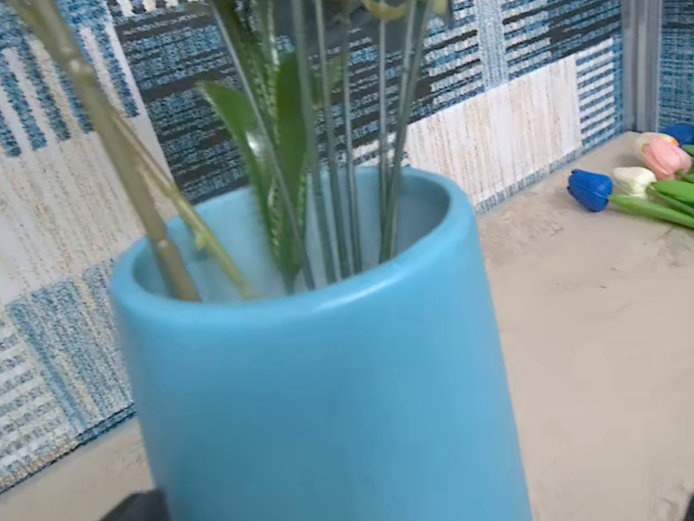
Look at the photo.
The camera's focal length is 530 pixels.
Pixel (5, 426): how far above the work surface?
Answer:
Its height is 0.9 inches.
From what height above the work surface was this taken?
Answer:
It's 10.5 inches up.
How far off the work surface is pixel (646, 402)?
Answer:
Its height is 0.0 inches.
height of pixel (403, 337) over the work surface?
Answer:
Its height is 8.1 inches.
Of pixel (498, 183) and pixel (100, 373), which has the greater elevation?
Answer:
It's pixel (100, 373).
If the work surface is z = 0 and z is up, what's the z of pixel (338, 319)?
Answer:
Its height is 8.4 inches.
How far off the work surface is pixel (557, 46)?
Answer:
It's 4.7 inches up.
